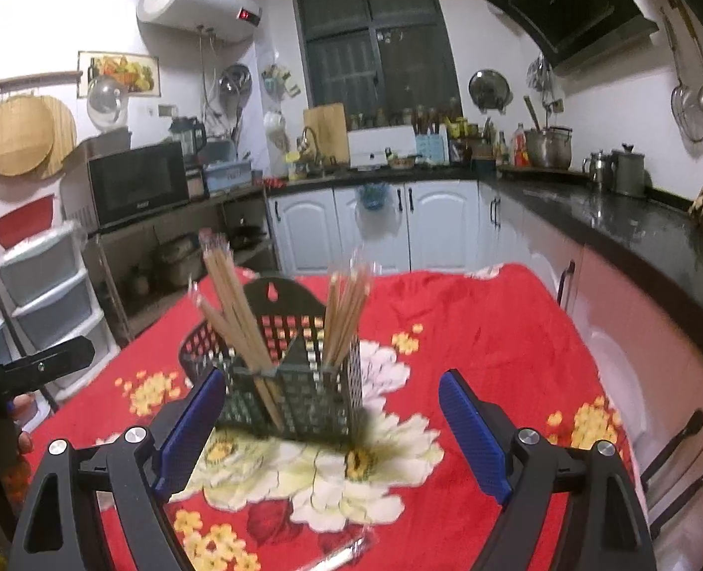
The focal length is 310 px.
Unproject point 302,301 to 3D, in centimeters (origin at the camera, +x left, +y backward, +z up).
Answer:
(4.9, -30.5, -1.6)

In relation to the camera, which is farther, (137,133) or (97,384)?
(137,133)

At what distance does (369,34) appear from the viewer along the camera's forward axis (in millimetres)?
1811

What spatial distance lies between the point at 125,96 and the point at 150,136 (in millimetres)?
313

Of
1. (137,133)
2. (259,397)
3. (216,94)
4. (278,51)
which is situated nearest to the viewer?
(259,397)

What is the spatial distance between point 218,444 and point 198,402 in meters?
0.258

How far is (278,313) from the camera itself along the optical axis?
0.315m

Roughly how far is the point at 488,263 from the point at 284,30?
232.6cm

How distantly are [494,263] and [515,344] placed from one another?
0.988 metres

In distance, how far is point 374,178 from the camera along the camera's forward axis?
5.351 ft

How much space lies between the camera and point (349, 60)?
1.979 meters

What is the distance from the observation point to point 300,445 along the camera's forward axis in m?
0.274

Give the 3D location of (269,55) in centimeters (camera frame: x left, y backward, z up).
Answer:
(60.5, -182.9, 180.4)

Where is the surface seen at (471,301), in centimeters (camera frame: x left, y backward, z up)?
(-20.9, -50.3, -2.6)

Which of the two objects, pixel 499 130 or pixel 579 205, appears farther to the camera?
pixel 499 130

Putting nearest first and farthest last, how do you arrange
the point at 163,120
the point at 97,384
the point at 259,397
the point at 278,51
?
the point at 259,397 → the point at 97,384 → the point at 163,120 → the point at 278,51

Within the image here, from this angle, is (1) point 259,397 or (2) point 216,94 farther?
(2) point 216,94

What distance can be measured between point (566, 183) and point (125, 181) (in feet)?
5.291

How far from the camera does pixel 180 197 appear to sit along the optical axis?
40.21 inches

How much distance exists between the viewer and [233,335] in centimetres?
23.4

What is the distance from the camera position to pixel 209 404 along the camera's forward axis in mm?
93

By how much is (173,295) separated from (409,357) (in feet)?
3.721

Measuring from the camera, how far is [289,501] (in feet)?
0.723
